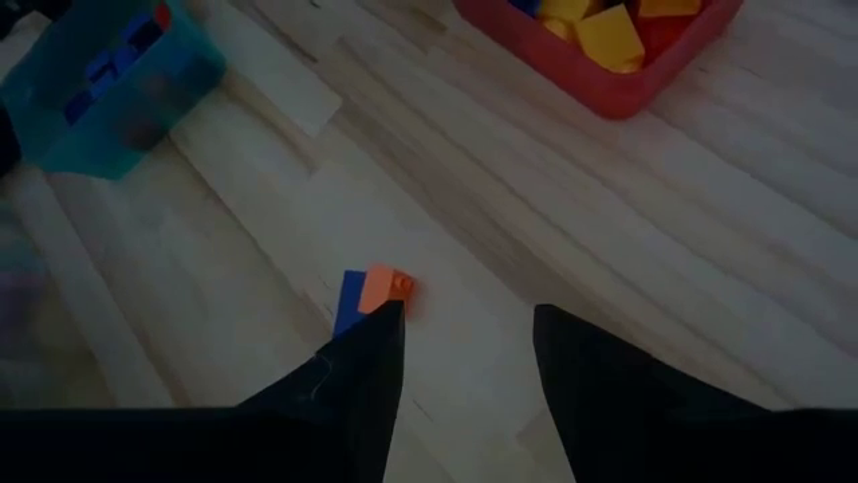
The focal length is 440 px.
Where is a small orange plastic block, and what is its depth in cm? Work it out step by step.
Pixel: (389, 286)
Edges: (363, 286), (409, 298)
Span in pixels = sqrt((409 - 363)**2 + (298 - 286)**2) = 48 px
Physical span ~ 3.3 cm
Distance = focal length * physical span / span in pixels = 440 * 3.3 / 48 = 30.2 cm
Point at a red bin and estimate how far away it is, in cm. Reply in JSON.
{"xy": [614, 94], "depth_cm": 25.1}
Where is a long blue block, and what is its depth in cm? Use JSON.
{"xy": [358, 275], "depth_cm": 30.3}
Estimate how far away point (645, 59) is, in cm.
26.6
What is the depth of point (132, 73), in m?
0.358
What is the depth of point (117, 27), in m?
0.436
